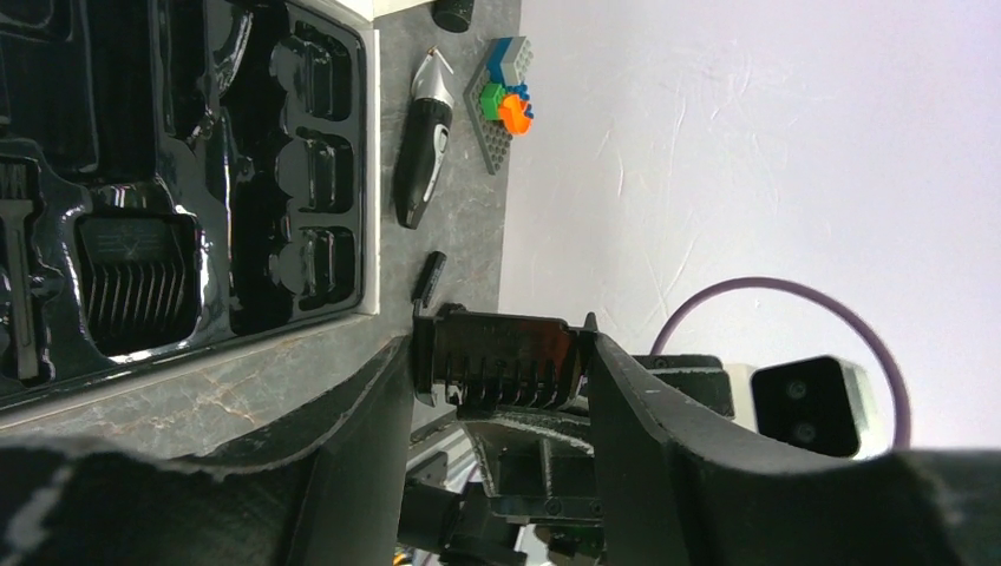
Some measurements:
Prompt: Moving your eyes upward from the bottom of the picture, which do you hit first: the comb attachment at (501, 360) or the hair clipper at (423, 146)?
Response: the comb attachment

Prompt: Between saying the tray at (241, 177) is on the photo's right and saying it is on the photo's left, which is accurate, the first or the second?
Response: the second

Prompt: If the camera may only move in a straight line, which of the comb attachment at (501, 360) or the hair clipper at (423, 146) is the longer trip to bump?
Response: the hair clipper

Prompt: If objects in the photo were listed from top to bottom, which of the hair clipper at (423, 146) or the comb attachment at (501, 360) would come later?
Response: the comb attachment

